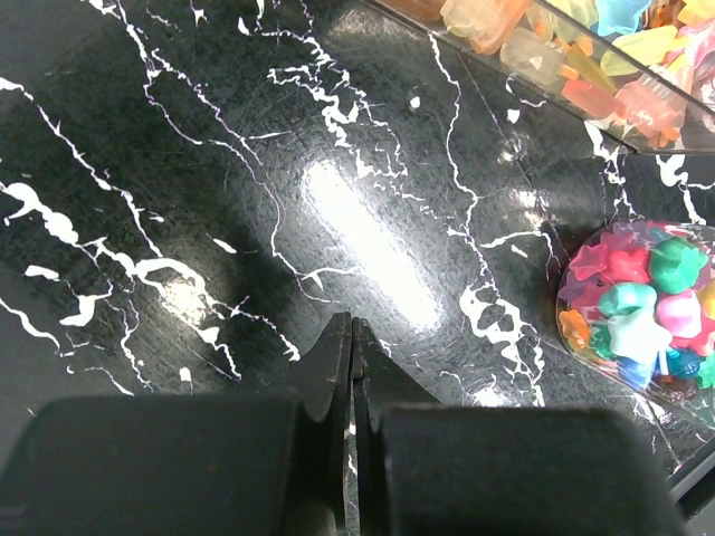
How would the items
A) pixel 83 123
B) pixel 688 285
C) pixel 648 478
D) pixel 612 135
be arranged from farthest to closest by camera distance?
pixel 612 135 > pixel 688 285 > pixel 83 123 > pixel 648 478

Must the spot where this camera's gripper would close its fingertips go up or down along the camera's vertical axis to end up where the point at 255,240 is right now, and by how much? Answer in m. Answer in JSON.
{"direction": "up", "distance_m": 0.033}

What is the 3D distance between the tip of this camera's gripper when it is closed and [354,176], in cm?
7.3

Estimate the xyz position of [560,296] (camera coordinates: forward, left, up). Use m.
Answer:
(0.227, -0.105, -0.013)

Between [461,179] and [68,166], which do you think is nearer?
[68,166]

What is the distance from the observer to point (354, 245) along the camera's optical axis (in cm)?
19.6

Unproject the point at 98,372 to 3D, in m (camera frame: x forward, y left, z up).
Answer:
(0.180, 0.109, -0.042)

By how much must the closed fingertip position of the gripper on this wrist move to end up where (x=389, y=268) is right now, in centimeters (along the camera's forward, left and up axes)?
(5.3, -1.6, 2.1)

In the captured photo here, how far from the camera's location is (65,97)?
0.16 m

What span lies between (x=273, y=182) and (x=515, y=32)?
0.12 metres

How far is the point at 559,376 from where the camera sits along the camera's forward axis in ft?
0.79

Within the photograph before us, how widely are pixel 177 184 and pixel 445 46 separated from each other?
127 mm

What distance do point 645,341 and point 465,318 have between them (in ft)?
0.26

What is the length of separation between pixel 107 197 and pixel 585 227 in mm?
223

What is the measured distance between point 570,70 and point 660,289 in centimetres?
10.3

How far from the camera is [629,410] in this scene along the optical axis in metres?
0.26

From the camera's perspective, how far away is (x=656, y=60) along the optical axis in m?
0.19

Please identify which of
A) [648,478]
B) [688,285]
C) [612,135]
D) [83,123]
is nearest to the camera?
[648,478]

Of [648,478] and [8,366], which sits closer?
[648,478]

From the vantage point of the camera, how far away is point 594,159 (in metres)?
0.22

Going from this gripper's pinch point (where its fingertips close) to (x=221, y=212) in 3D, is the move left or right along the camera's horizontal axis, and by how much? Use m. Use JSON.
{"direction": "left", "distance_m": 0.055}

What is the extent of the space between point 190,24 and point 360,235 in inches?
4.15

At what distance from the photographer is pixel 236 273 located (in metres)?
0.19

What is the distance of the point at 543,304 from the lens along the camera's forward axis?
0.23 metres

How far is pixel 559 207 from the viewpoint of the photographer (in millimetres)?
218

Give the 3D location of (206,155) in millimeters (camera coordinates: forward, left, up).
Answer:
(173, 61, 46)

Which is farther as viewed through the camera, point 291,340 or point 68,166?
point 291,340
